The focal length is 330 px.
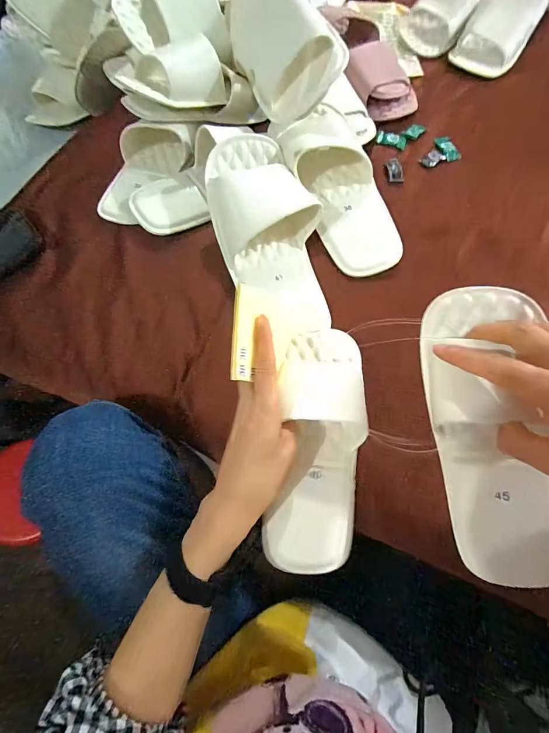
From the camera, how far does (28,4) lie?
553 mm

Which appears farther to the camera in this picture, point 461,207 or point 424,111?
point 424,111

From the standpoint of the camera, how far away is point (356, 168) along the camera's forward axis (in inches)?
17.21

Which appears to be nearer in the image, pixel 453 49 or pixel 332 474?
pixel 332 474

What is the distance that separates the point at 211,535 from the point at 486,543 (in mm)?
209

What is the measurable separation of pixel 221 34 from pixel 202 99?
137 mm

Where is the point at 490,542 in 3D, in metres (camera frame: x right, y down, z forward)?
(0.164, 0.133, 0.253)

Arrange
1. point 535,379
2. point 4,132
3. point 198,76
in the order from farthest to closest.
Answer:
point 4,132 → point 198,76 → point 535,379

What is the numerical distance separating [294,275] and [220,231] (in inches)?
3.96

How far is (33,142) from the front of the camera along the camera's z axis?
0.65 metres

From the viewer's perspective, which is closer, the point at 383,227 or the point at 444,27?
the point at 383,227

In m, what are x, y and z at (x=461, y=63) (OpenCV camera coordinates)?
(0.310, -0.504, 0.556)

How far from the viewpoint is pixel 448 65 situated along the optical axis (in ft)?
1.86

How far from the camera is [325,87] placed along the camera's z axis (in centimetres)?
40.4

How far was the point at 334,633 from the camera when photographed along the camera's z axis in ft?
1.20

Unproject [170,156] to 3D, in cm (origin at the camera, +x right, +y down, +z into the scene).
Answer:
(-14.9, -30.1, 47.8)

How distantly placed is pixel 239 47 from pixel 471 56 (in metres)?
0.40

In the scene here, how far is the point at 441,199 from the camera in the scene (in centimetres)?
46.3

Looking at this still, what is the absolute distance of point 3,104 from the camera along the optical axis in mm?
724

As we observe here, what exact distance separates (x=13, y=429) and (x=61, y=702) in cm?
42.3

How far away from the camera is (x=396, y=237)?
0.41 meters

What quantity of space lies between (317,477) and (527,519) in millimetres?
162

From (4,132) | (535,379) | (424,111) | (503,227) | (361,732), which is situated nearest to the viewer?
(535,379)
